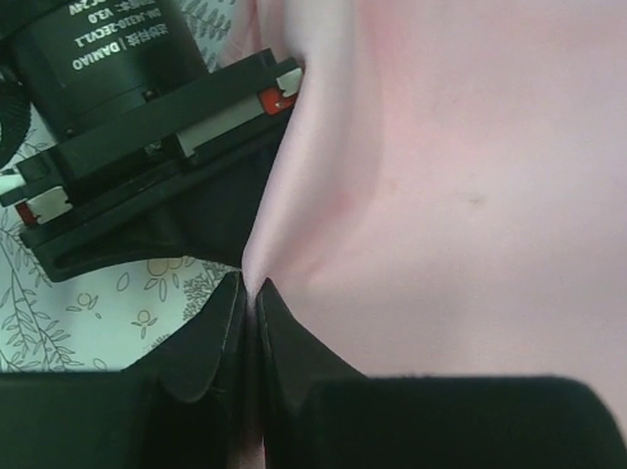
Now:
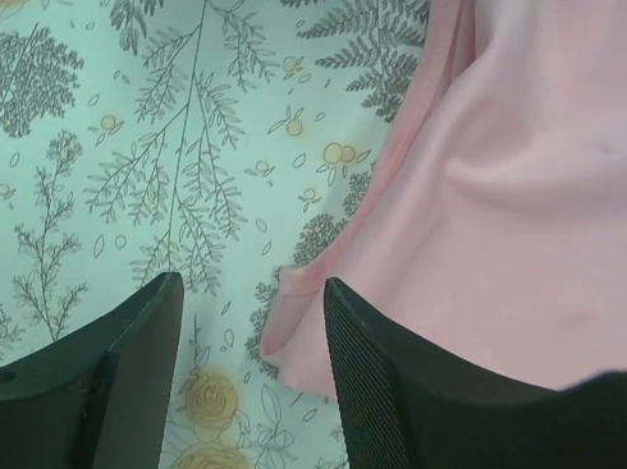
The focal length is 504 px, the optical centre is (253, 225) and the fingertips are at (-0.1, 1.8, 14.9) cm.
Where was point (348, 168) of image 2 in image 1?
[179, 275]
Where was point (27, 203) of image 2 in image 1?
out of view
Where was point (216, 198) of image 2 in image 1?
[45, 348]
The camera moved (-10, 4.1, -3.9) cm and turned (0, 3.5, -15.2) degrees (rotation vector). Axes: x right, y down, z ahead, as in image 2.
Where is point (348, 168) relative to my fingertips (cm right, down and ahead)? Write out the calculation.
Match in image 1: (179, 275)
Lens distortion: small
With the camera's turn undone = (179, 275) rotated by (0, -3.5, 15.2) degrees = (137, 250)
Disparity in x = 137 − 348 = -211 px
Pixels from centre = 137 − 253 = -116 px
Depth = (focal length × move right − pixels from centre × move ahead) / disparity = (504 × (-10) − (-116) × (-3.9)) / (-211) = (-5040 − 452.4) / (-211) = -5492.4 / (-211) = 26.0 cm
Right of the camera = (x − centre x) × depth / focal length = (348 − 253) × 26.0 / 504 = 4.9 cm
Down from the camera = (y − centre y) × depth / focal length = (168 − 225) × 26.0 / 504 = -2.9 cm
From the fingertips = (right, down, depth) − fingertips = (4.9, -2.9, 26.0) − (-0.1, 1.8, 14.9) = (5.0, -4.7, 11.1) cm
Is that point where the fingertips would close? no
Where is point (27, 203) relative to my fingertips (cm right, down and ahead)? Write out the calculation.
Match in image 1: out of view, so can't triangulate
Depth by eye ≈ 25.8 cm
Right of the camera = (x − centre x) × depth / focal length = (27 − 253) × 25.8 / 504 = -11.6 cm
Down from the camera = (y − centre y) × depth / focal length = (203 − 225) × 25.8 / 504 = -1.1 cm
From the fingertips = (right, down, depth) − fingertips = (-11.6, -1.1, 25.8) − (-0.1, 1.8, 14.9) = (-11.5, -2.9, 10.9) cm
Is that point where the fingertips would close? no
